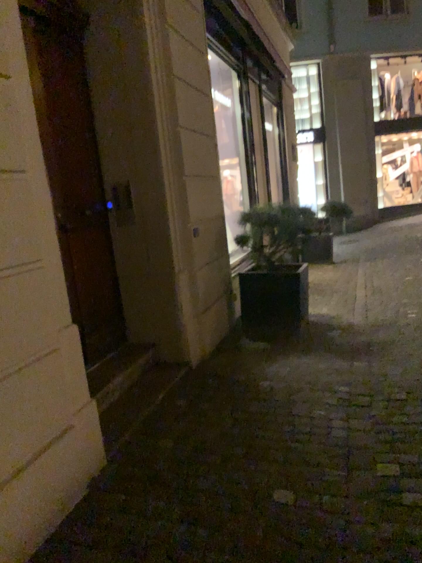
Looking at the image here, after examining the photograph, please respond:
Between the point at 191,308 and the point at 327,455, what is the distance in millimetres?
1796

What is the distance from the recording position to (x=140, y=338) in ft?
12.6

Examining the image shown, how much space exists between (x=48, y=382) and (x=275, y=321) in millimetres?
2946

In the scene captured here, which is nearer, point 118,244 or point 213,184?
point 118,244

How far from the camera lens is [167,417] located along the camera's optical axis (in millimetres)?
2873

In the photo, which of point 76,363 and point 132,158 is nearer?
point 76,363

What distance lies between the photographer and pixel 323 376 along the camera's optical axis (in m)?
3.36

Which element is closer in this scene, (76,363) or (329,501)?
(329,501)

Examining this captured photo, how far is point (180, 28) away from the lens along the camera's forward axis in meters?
3.89

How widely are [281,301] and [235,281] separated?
50 centimetres

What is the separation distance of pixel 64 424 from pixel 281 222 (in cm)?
319

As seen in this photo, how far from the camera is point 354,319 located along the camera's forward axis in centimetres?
471

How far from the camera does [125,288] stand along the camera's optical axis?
151 inches

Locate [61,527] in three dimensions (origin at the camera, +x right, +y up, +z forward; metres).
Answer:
(-0.62, -1.05, 1.95)

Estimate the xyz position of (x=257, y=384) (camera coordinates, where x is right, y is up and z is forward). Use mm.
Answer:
(330, -768, 3301)

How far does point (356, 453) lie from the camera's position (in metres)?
2.32

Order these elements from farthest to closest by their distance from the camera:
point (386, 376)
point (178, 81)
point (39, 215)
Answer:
point (178, 81), point (386, 376), point (39, 215)

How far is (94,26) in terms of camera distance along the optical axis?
11.4ft

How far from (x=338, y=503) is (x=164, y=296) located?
2.14 meters

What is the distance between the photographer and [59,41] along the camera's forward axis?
3.27 m

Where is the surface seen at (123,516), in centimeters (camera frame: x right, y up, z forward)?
(-37, -102, 199)

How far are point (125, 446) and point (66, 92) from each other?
2434 millimetres

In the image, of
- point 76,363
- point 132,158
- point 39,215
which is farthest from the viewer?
point 132,158
